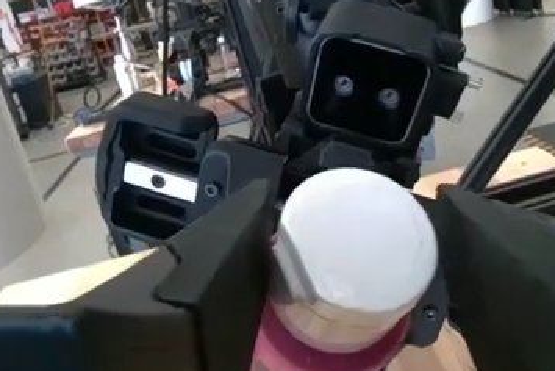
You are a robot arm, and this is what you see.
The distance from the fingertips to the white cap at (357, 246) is 0.025 metres.
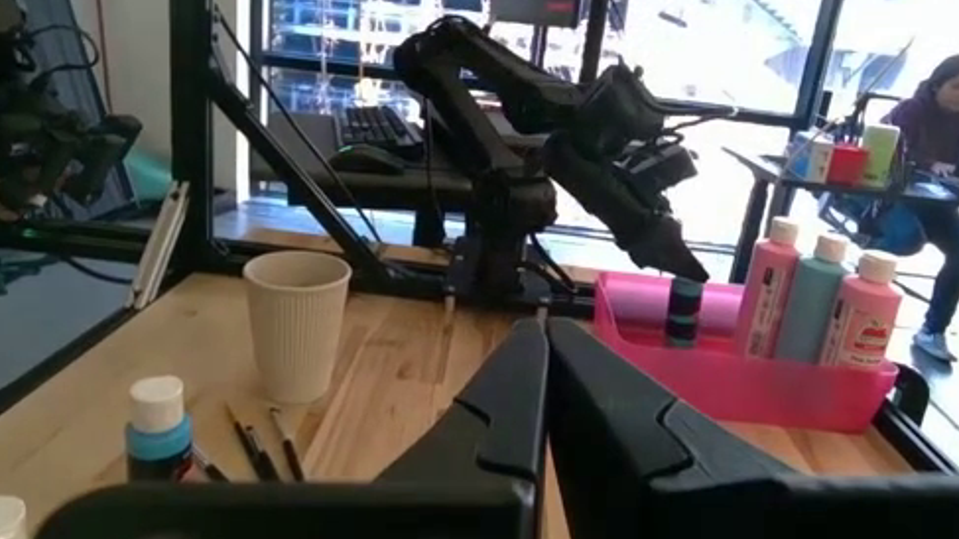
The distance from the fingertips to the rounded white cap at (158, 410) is 0.309 metres.
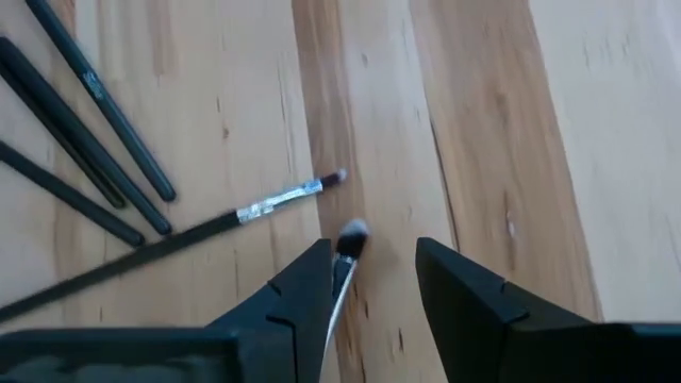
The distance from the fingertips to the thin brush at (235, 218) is 0.052 metres.
